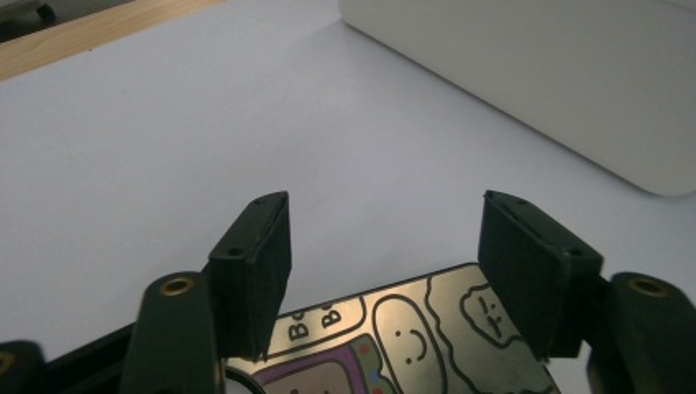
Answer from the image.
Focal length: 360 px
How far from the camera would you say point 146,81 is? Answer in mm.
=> It's 246 mm away.
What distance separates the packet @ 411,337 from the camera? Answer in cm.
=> The camera is 14.0 cm from the packet @ 411,337.
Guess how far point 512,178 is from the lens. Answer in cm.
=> Its depth is about 20.1 cm.
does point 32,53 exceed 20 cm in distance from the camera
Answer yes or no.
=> yes
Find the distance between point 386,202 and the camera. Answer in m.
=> It's roughly 0.190 m from the lens.
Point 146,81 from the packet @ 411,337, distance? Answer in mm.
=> My estimate is 238 mm.
